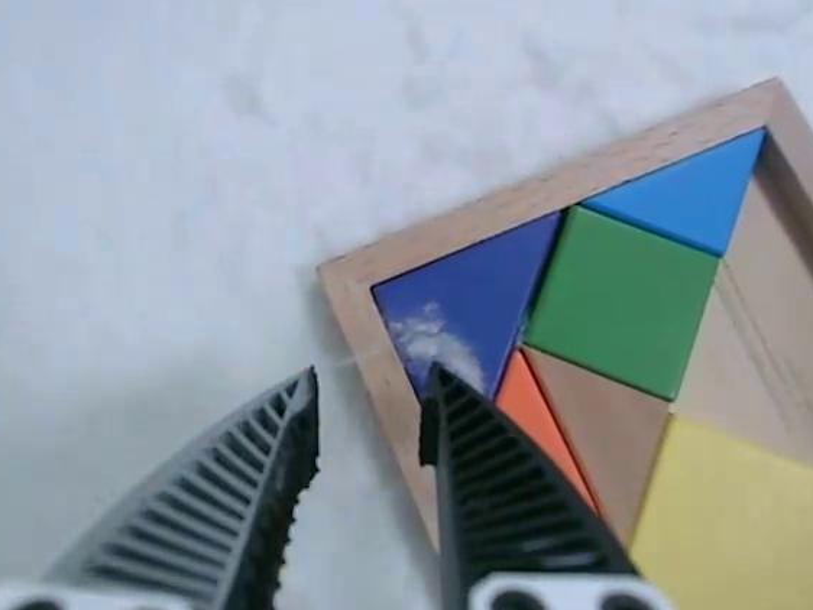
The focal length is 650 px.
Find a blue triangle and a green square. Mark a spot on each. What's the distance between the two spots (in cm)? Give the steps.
Blue triangle: at (689, 203), depth ≈ 15.2 cm
Green square: at (621, 304), depth ≈ 14.7 cm
Offset in the image plane ≈ 2.9 cm
Depth offset = 15.2 − 14.7 = 0.5 cm
Total distance = √(offset in the image plane² + depth offset²) = √(2.9² + 0.5²) = 2.9 cm
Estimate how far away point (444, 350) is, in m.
0.147
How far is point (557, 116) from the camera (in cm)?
16.7
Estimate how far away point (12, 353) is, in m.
0.157
